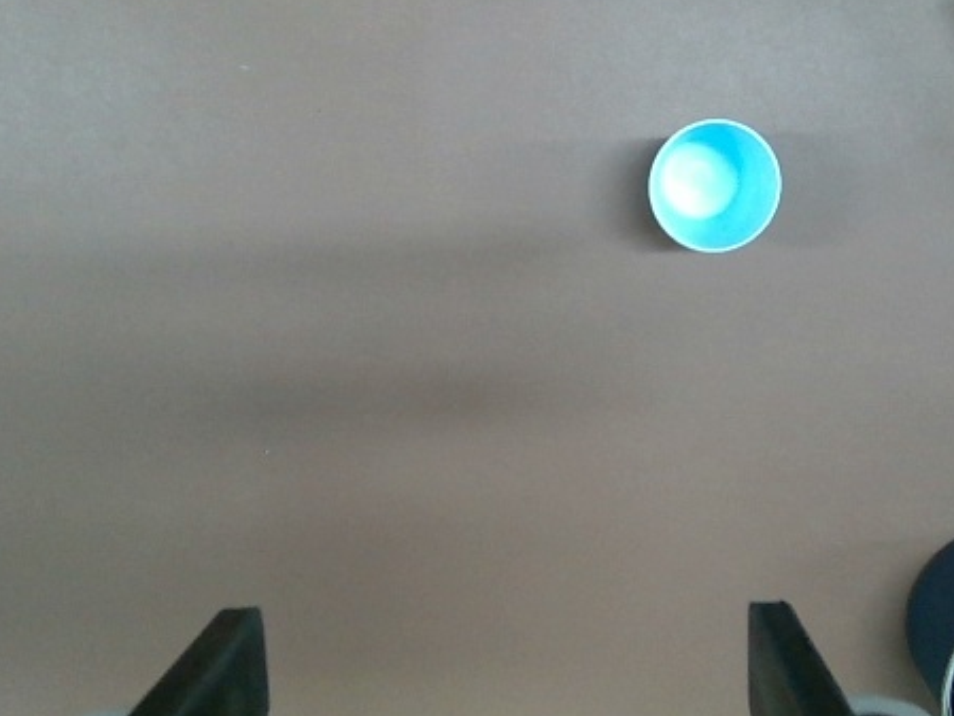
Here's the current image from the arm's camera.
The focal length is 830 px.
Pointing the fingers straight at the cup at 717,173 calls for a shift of 11.6 cm to the right and 10.9 cm up.
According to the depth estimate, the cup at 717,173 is 54.4 cm from the camera.
